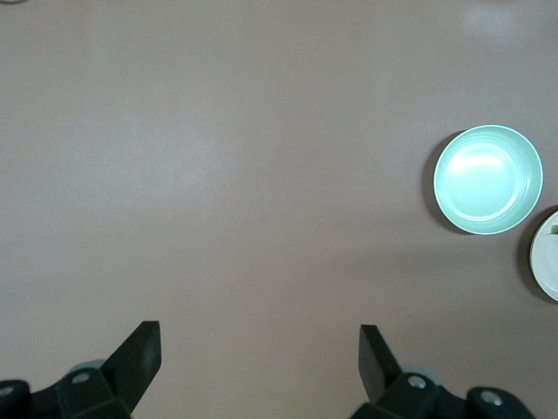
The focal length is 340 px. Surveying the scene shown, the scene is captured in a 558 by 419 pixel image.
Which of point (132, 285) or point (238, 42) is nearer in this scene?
point (238, 42)

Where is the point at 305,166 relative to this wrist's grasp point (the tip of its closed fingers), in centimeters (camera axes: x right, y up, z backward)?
(5.5, 15.0, -46.8)

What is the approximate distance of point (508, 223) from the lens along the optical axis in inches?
24.49

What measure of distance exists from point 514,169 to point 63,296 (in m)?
0.90

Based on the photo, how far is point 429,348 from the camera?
2.172 feet

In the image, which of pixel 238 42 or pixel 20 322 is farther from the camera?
pixel 20 322

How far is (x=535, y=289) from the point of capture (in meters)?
0.65

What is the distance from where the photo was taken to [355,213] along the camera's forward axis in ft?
2.10

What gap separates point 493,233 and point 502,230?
0.079 ft

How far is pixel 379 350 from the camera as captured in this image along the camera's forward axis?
0.12 metres

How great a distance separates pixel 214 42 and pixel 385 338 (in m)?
0.65

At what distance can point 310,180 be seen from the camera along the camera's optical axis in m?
0.64

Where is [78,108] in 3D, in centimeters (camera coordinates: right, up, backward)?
(-37.7, 19.4, -62.3)

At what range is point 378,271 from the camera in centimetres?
65.0

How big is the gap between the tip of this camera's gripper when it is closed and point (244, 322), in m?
0.52

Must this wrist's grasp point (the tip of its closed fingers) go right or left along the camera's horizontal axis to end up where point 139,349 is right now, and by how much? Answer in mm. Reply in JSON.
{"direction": "left", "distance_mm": 44}

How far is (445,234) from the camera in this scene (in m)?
0.64

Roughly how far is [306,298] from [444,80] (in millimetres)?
482

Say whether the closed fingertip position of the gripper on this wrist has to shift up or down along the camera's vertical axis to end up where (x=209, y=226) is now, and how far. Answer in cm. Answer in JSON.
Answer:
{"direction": "up", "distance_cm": 3.7}

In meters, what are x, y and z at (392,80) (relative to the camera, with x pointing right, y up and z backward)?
(0.204, 0.244, -0.619)

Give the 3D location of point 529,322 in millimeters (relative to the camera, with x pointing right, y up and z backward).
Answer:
(487, -215, -658)

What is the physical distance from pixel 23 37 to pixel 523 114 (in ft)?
3.05

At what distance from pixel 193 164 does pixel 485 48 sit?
57.9 centimetres

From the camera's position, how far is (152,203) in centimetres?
63.9
